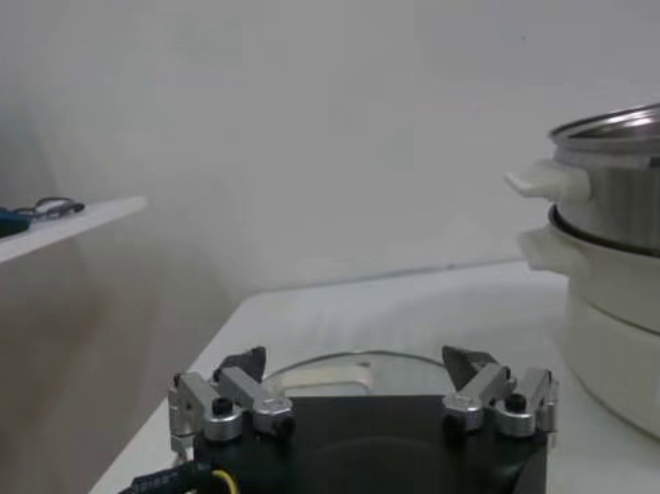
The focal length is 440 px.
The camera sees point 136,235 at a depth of 30.6 in.
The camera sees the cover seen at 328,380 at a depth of 13.7 in.
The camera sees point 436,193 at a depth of 26.9 in.
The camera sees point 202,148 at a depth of 28.2 in.
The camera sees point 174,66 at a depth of 27.0 in.
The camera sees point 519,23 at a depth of 23.6 in.
